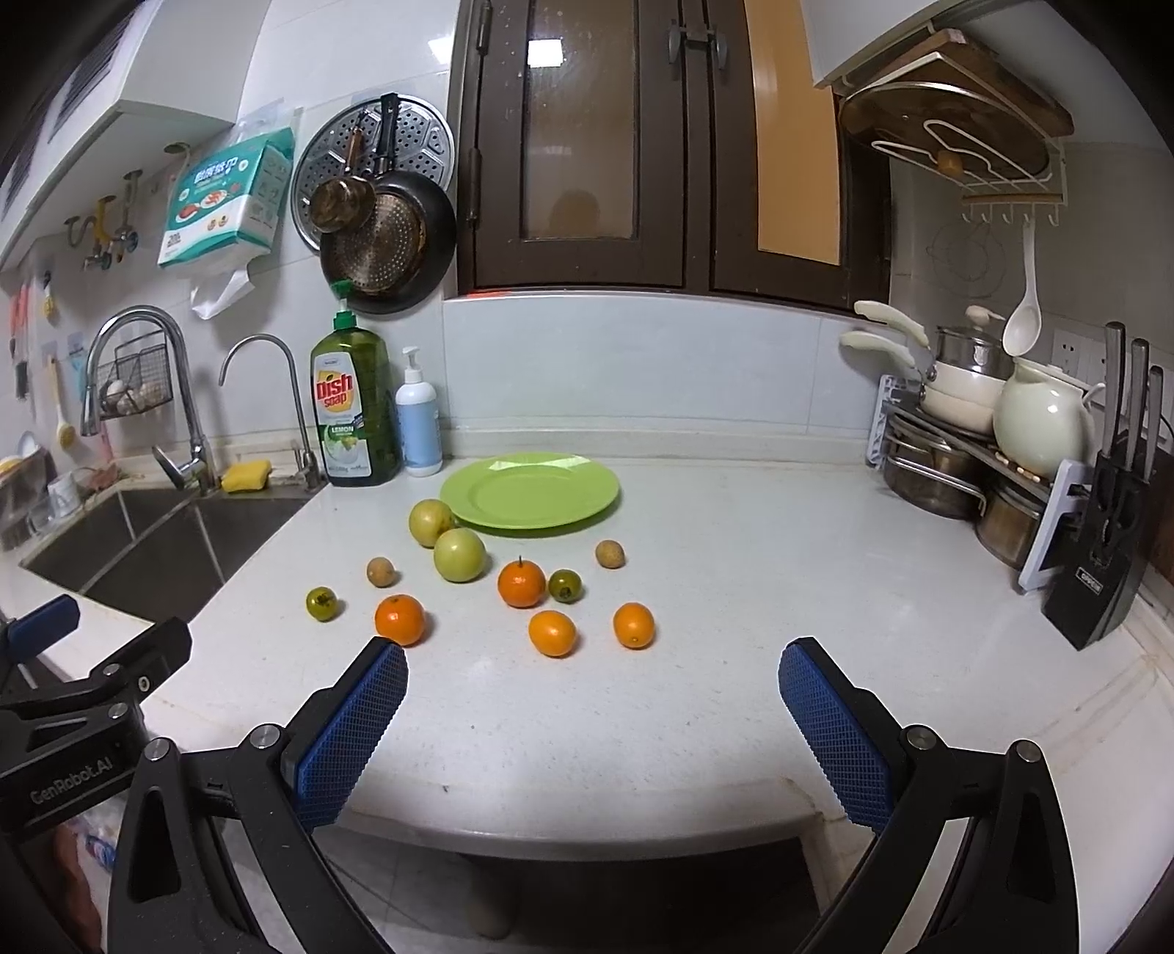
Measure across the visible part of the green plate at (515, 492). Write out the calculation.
Actual size ≈ 22.0 cm
Edges: (441, 490), (618, 490)
Size in pixels = 618 − 441 = 177 px
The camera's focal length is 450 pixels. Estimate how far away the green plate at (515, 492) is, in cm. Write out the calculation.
Distance from the camera = focal length × actual size ÷ size in pixels = 450 × 22.0 ÷ 177 = 55.9 cm
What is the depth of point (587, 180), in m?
0.593
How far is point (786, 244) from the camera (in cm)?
62.6
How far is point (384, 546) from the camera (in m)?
0.456
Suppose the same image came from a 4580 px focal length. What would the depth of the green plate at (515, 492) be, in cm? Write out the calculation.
Distance from the camera = focal length × actual size ÷ size in pixels = 4580 × 22.0 ÷ 177 = 569.3 cm
